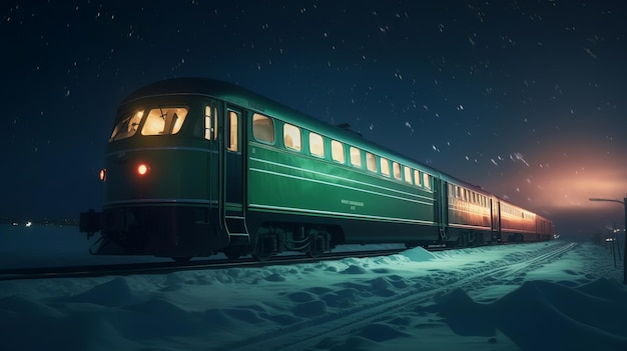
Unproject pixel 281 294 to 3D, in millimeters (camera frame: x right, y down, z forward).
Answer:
(-426, 1609, 7035)

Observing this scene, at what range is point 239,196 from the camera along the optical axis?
1062 centimetres

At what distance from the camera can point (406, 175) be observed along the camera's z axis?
1922 centimetres

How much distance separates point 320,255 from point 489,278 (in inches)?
231

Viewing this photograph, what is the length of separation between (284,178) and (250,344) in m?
7.53

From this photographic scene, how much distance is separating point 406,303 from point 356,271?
364 cm

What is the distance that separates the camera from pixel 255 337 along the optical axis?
15.5ft

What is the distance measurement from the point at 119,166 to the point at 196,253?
8.13ft

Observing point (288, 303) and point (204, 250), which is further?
point (204, 250)

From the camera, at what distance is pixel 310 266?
10.7m

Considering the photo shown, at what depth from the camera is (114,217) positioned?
9.80 m

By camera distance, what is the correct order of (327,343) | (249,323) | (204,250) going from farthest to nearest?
(204,250) > (249,323) > (327,343)

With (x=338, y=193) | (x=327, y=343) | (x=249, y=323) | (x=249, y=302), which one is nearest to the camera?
(x=327, y=343)

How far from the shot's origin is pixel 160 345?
436 centimetres

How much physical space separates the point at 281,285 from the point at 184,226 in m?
2.63

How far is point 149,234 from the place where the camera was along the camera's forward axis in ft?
32.1

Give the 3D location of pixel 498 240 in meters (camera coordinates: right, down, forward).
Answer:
(12.48, 4.40, 35.19)

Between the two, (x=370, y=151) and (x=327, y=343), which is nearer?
(x=327, y=343)

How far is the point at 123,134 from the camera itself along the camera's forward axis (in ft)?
35.5

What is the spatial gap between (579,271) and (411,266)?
390 cm

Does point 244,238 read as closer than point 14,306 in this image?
No

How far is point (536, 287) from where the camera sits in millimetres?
5848

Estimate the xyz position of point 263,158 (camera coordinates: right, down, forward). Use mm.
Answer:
(-1080, -371, 11352)
